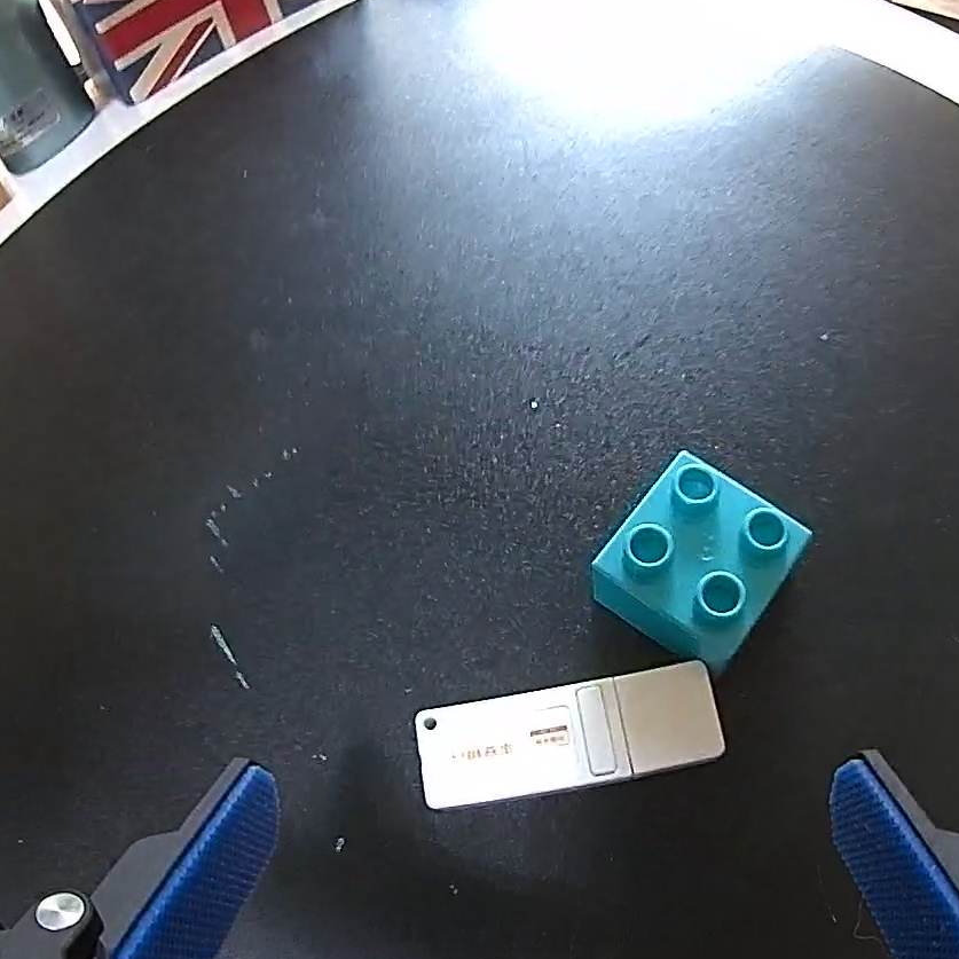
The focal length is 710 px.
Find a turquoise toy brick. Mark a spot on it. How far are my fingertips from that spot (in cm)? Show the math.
Where the fingertips would meet: at (554, 767), depth ≈ 12.9 cm
Turquoise toy brick: at (706, 550), depth ≈ 12.8 cm
Ahead = object depth - fingertip depth = 12.8 - 12.9 = -0.1 cm
Right of the fingertips ≈ 2.8 cm
Down from the fingertips ≈ -4.1 cm
Distance = √(ahead² + right² + down²) = √((-0.1)² + 2.8² + (-4.1)²) = 5.0 cm
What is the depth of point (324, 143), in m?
0.23
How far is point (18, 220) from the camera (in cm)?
24.5
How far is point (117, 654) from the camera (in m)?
0.15
